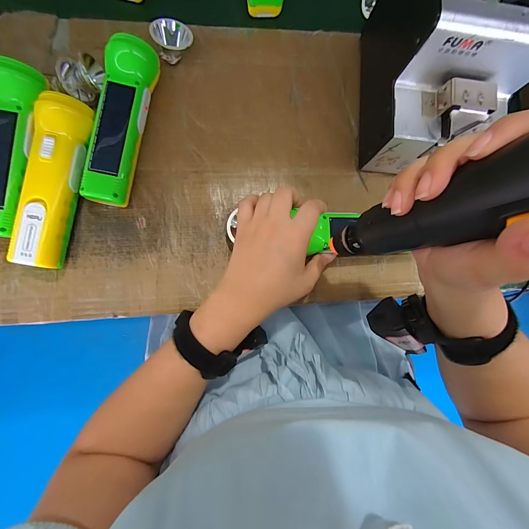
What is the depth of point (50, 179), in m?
0.27
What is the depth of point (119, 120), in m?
0.29
